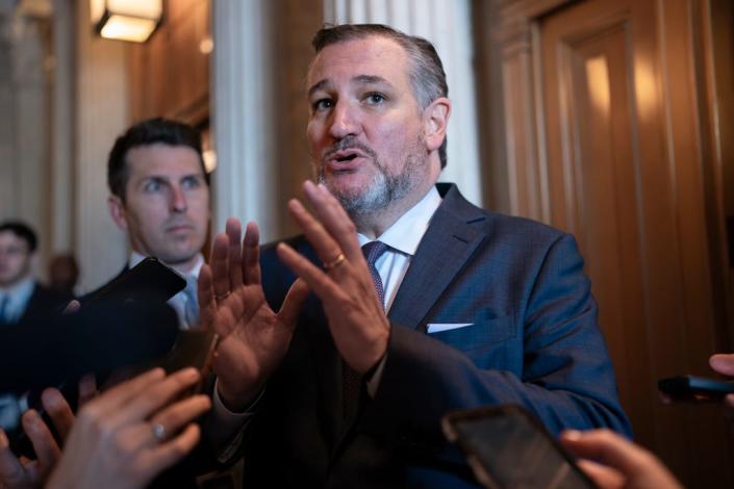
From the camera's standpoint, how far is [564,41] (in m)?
3.09

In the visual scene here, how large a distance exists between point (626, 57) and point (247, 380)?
1.95m

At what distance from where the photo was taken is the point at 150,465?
1063mm

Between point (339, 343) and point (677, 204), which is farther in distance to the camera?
point (677, 204)

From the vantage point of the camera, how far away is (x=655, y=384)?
8.87ft

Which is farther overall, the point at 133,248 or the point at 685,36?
the point at 133,248

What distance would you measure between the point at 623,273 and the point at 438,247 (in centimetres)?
122

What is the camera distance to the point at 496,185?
338cm

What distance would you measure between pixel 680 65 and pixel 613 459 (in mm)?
1985

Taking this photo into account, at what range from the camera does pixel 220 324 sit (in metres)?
1.68

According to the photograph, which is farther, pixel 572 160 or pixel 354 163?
pixel 572 160

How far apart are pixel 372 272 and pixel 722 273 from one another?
1241 mm

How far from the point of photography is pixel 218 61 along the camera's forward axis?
4.22 metres

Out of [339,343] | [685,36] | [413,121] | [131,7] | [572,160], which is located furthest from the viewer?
[131,7]

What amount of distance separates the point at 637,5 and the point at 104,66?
5652mm

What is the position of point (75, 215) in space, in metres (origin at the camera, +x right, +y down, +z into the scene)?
(-2.89, -0.28, 7.64)

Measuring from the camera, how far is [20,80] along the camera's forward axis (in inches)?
410

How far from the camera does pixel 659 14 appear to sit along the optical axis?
2.66 m

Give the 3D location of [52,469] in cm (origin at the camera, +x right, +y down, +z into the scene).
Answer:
(-56, 40, 137)

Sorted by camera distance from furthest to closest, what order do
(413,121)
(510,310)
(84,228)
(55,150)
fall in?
(55,150)
(84,228)
(413,121)
(510,310)

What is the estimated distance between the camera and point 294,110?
4.30m

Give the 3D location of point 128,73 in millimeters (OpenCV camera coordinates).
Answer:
(-2258, -1622, 7301)

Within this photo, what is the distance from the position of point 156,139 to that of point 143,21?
5.67 feet
